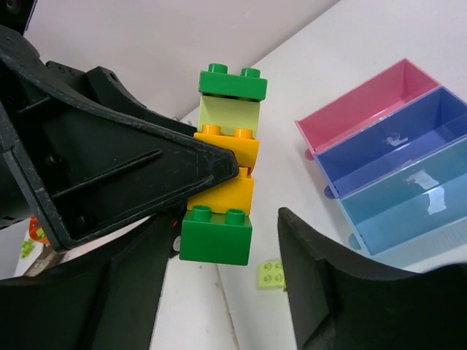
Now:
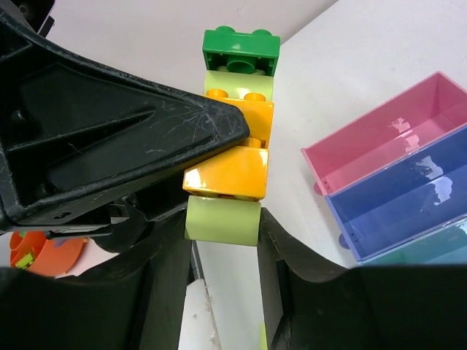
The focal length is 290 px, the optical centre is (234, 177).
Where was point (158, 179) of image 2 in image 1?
moved
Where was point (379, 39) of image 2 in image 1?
[363, 39]
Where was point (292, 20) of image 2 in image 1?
[290, 24]
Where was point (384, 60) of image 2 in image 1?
[367, 56]
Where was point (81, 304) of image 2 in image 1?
on the gripper
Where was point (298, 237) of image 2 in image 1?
[292, 197]
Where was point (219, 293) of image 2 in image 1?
hidden
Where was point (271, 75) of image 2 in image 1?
moved
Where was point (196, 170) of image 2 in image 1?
moved
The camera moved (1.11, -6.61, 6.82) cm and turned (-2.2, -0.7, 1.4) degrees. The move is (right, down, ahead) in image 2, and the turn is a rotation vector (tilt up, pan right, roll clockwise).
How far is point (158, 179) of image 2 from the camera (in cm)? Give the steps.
Same point in image 1: it moved, so can't triangulate
Depth: about 10.8 cm
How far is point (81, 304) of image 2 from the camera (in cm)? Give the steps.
Same point in image 1: it moves with the camera, so can't triangulate
Depth: about 4.6 cm
